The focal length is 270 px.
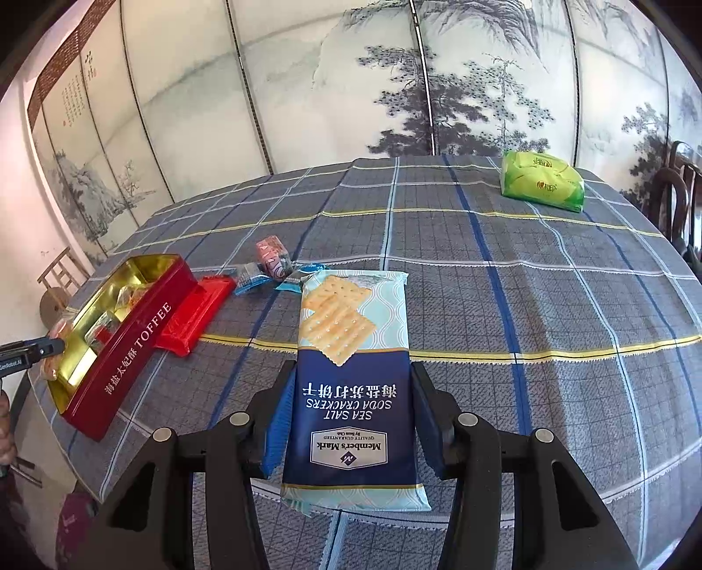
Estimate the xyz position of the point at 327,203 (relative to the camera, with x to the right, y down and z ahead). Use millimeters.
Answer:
(-37, -145, 397)

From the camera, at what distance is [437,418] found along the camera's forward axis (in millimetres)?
77

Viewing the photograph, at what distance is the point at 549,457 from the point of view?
5.1cm

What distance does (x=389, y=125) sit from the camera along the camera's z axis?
0.610m

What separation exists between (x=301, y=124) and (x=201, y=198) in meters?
0.355

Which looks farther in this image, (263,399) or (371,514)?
(371,514)

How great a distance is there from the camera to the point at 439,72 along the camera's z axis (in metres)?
0.475

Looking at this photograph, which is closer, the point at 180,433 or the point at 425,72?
the point at 180,433

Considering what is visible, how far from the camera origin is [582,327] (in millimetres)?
162

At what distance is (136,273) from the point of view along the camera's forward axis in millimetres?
334

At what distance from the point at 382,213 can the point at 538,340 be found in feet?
0.826

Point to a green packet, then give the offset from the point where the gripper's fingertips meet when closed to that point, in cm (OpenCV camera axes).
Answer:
(541,186), offset (26.9, -19.5, 16.2)

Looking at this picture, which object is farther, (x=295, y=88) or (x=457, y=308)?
(x=295, y=88)

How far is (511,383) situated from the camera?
150 millimetres

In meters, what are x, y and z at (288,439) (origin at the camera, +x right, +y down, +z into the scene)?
(-0.025, 0.055, 0.093)

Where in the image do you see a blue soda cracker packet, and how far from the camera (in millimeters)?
(352,373), 111 millimeters

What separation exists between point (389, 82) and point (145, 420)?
2.617ft

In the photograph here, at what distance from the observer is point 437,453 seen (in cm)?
6.8

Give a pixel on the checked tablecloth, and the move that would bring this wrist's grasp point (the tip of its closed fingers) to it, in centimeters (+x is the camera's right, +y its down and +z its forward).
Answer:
(548, 285), offset (18.2, -4.8, 7.4)
